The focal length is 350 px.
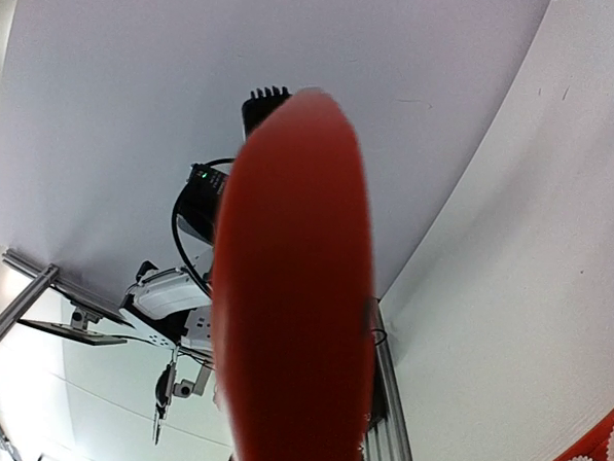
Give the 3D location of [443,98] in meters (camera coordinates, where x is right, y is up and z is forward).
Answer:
(0.239, 0.229, 0.555)

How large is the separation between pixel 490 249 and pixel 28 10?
0.925 meters

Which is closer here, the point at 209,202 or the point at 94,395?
the point at 209,202

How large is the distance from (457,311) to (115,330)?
31.60 inches

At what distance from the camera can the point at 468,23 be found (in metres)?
0.493

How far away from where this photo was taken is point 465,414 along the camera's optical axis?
0.366m

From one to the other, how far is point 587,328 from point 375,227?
17.45 inches

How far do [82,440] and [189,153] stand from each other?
1.846 meters

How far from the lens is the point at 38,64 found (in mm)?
500

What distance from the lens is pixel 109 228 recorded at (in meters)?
0.666

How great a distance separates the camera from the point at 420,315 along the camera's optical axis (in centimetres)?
56.5

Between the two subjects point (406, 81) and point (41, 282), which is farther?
point (41, 282)

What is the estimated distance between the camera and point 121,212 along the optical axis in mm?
649

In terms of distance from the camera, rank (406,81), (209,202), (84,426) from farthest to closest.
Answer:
(84,426) > (406,81) > (209,202)

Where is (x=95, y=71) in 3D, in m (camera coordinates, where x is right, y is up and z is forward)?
(-0.385, 0.290, 0.520)

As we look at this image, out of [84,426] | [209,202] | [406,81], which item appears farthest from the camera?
[84,426]

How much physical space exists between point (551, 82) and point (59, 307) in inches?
44.95

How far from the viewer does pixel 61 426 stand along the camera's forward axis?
4.547ft

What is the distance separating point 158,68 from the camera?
0.526m

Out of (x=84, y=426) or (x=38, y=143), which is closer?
(x=38, y=143)

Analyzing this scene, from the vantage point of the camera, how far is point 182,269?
427 mm

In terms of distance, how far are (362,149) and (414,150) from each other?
95 millimetres

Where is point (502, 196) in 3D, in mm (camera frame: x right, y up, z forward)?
(289, 50, 468)
